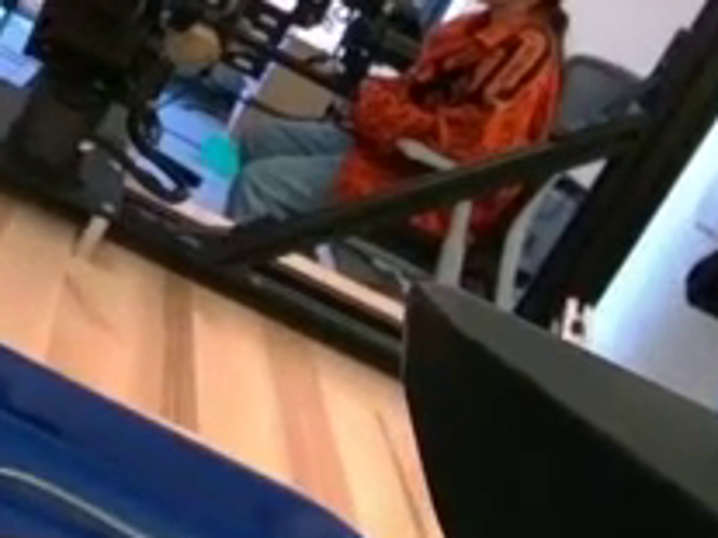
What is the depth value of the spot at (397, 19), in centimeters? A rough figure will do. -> I'd say 241 cm.
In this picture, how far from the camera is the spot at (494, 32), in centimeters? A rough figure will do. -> That's 287 cm.
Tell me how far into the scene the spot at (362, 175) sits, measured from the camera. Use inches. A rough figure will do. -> The depth is 120 in.
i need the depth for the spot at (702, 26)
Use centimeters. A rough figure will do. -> That's 81 cm.
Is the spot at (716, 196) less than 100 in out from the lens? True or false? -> false
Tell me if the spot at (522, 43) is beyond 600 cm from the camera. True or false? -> false
